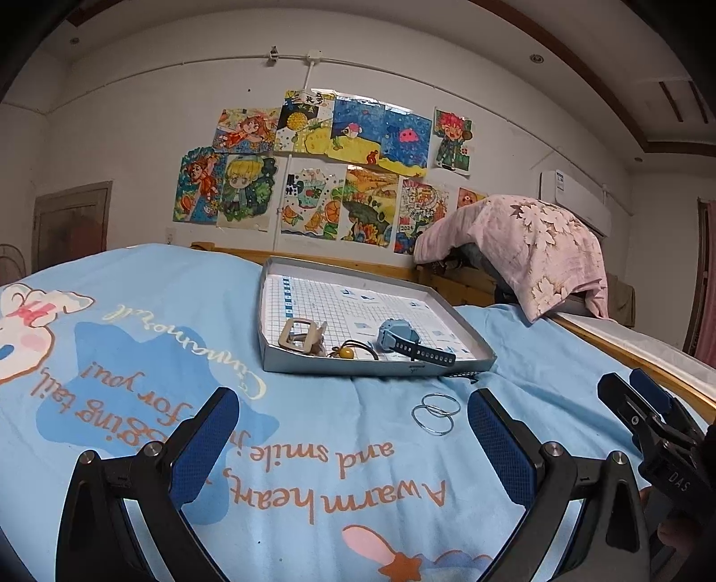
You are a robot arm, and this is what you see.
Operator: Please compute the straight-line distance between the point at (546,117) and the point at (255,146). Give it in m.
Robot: 1.923
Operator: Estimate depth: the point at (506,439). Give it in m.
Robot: 0.072
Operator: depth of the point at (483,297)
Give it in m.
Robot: 0.884
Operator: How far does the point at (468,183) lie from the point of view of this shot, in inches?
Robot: 50.2
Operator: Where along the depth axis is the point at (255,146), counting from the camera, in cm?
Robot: 106.1
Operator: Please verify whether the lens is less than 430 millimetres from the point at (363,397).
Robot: Yes
